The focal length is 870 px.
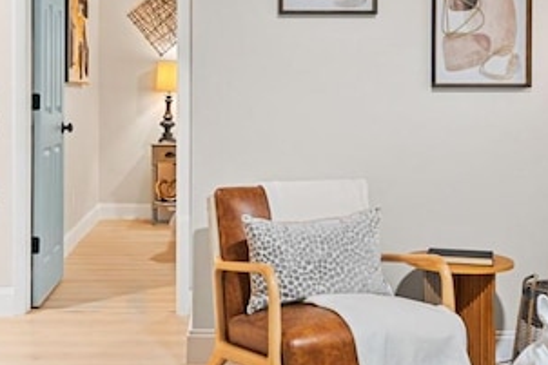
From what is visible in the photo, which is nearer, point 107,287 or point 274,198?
point 274,198

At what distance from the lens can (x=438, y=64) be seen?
12.2 feet

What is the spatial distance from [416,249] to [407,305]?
79cm

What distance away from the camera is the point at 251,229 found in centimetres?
312

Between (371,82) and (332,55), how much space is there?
199 millimetres

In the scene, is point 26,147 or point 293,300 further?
point 26,147

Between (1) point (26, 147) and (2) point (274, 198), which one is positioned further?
(1) point (26, 147)

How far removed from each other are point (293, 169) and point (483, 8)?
1.05 metres

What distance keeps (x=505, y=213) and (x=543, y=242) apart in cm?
20

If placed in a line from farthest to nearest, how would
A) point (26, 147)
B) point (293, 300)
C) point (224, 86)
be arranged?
point (26, 147), point (224, 86), point (293, 300)

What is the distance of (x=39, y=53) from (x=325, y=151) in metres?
1.75

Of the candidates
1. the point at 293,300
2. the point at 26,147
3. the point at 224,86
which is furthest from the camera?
the point at 26,147

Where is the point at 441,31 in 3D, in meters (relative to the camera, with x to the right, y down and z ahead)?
(0.71, -0.64, 3.71)

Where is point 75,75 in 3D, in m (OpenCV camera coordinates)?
(-1.46, -0.78, 6.22)

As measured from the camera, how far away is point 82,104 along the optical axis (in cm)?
696

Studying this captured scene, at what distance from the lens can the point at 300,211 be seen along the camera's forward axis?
3425 mm

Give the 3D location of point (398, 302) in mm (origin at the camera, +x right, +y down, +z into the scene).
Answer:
(424, 410, 3081)

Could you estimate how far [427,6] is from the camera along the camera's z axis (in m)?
3.69

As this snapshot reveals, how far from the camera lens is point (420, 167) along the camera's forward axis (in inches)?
149

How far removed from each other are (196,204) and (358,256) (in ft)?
2.80

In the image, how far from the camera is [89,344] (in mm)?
3988

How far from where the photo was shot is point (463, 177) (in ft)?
12.5

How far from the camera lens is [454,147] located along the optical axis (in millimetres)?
3783
